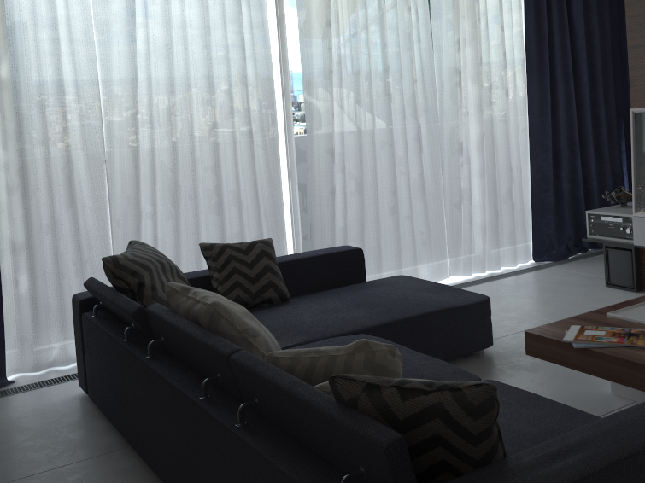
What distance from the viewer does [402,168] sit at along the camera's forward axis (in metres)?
5.36

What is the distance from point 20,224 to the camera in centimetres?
418

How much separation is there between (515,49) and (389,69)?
131 centimetres

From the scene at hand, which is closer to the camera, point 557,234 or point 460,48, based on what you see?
point 460,48

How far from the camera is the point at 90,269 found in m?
4.40

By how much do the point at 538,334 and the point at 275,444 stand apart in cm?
146

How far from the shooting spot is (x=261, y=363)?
2.18 meters

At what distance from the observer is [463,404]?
1.66 metres

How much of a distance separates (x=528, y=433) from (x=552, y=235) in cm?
411

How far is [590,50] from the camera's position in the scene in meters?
6.20

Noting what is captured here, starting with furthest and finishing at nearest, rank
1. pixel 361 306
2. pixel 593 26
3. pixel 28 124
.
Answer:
pixel 593 26
pixel 28 124
pixel 361 306

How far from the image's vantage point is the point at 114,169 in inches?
173

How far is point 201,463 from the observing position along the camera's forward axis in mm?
2436

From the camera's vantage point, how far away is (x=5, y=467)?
3.17 metres

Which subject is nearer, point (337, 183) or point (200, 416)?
point (200, 416)

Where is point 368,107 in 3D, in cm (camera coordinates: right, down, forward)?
(32, -93, 515)

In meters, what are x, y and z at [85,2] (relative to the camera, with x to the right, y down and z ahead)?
(-1.34, -1.34, 4.19)

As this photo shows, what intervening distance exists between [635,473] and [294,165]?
11.8 ft

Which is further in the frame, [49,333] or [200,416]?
[49,333]

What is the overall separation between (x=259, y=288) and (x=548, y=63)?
3.33 meters

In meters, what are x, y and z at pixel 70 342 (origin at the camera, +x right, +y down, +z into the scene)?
(-1.40, 0.55, 4.39)

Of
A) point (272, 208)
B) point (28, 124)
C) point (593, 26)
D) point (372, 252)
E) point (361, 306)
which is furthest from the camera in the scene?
point (593, 26)

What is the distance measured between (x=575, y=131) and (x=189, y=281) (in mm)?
3660
